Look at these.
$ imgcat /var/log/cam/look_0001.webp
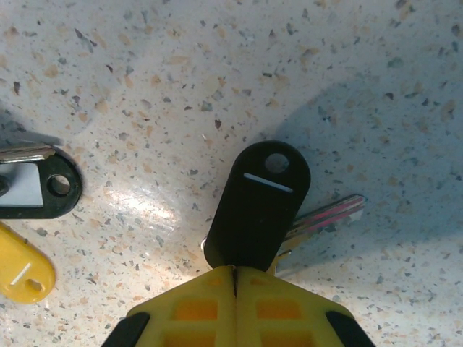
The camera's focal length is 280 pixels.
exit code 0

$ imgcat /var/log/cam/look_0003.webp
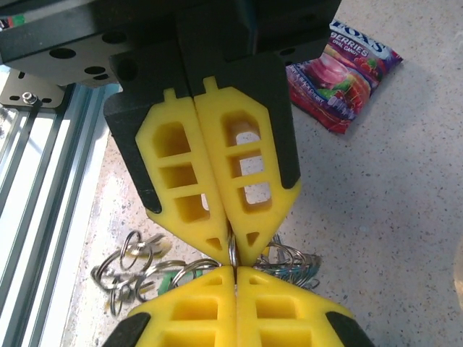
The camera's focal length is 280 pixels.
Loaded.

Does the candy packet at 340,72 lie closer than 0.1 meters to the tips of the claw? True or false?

False

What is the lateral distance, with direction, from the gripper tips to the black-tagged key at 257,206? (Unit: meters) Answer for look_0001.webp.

To line the gripper up with the black-tagged key at 257,206, it needs to move 0.006 meters right.

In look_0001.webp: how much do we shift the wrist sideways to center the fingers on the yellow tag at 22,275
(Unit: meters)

The lateral move that lines the hand up with the yellow tag at 22,275 is 0.078 meters left.

